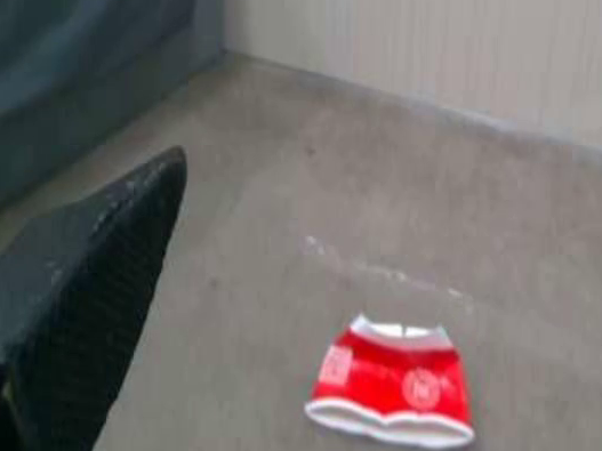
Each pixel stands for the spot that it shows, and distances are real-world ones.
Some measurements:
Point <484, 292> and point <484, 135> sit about 37.8 cm from each other.
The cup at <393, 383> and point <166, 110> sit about 65.6 cm from each other.
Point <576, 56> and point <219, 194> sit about 64.5 cm from each other.
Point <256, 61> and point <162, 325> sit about 66.3 cm from each other.
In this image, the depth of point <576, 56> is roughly 92.9 cm.
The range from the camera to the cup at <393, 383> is 59.1 cm.
